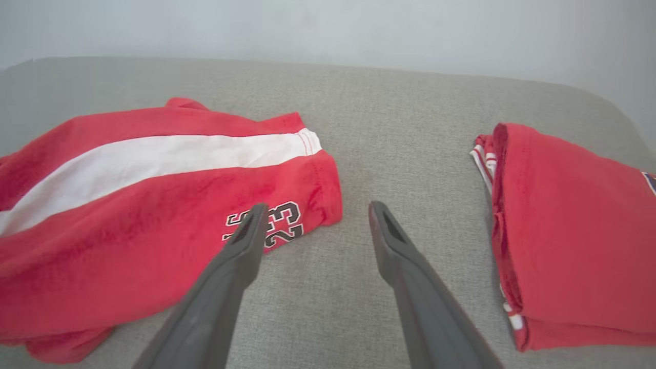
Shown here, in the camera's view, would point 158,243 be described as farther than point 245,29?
No

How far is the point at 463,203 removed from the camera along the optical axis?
224 mm

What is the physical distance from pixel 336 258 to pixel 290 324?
0.196 feet

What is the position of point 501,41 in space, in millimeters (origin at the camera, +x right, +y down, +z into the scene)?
(305, -283, 424)

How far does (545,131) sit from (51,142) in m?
0.492

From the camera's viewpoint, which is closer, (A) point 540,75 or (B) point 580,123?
(B) point 580,123

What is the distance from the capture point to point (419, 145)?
0.261m

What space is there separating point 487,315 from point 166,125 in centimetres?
30.0

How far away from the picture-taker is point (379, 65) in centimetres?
49.3

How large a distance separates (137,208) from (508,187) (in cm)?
29.3

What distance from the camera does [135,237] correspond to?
0.192 metres

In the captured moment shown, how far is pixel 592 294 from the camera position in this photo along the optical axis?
161 mm

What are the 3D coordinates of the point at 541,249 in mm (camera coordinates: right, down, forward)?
(154, 33, 175)

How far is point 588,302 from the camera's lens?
0.520 feet

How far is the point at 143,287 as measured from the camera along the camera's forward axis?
0.185 metres

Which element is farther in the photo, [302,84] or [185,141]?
[302,84]

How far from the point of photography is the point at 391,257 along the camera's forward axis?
0.081 m

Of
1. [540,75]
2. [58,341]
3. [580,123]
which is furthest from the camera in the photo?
[540,75]

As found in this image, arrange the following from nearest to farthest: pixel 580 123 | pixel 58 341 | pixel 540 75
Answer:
1. pixel 58 341
2. pixel 580 123
3. pixel 540 75

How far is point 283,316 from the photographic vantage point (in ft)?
0.607

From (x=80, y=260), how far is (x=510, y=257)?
0.313m

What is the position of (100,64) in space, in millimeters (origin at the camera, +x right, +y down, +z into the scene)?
(-357, -218, 376)

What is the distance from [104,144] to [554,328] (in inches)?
14.49
